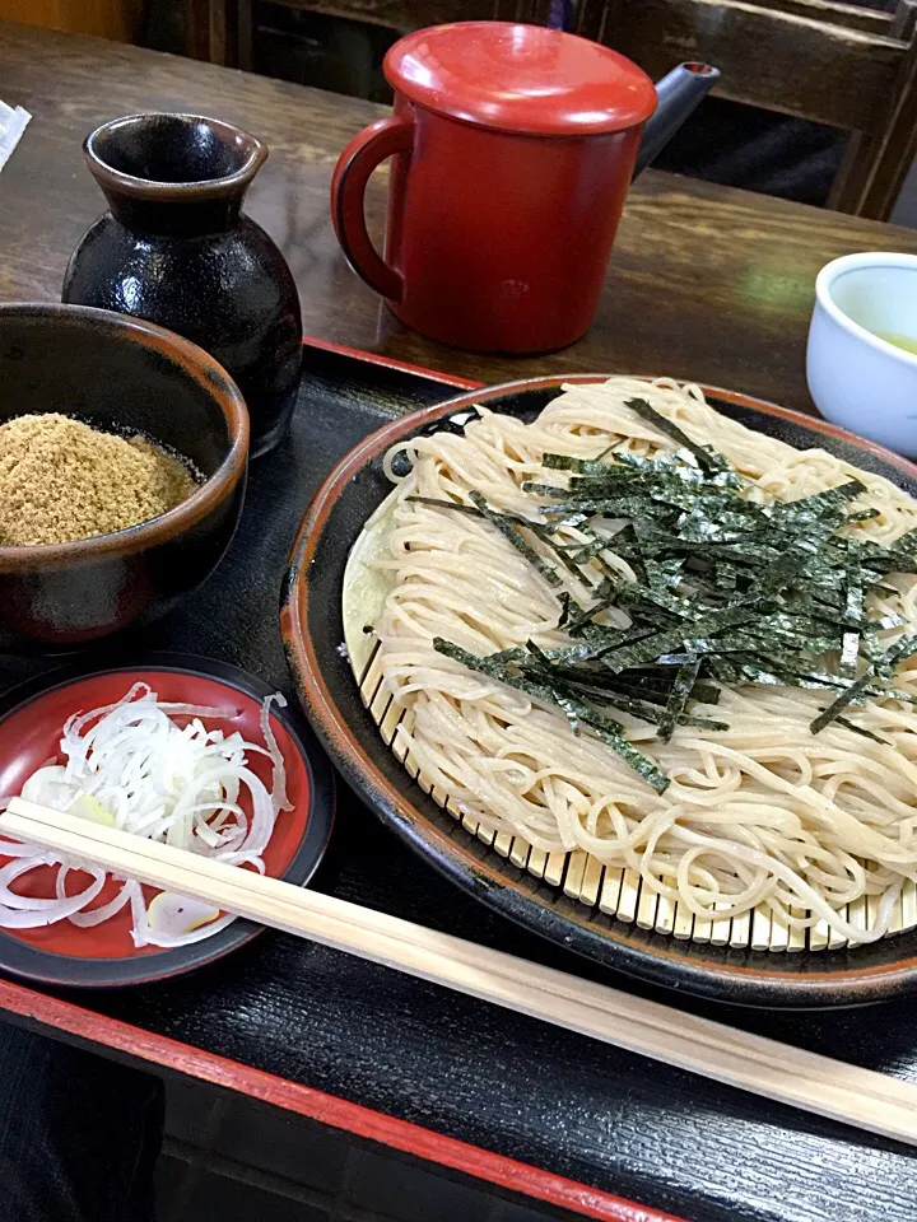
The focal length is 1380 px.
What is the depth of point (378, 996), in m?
0.406
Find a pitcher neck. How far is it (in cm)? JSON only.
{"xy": [173, 172], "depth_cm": 50.1}
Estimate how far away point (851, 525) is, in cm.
50.7
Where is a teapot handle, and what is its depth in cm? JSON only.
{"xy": [355, 194], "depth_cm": 58.4}
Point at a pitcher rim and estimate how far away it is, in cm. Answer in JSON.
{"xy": [173, 187], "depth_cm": 46.3}
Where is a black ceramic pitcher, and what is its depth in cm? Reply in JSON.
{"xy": [192, 252], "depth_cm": 48.8}
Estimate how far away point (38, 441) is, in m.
0.450
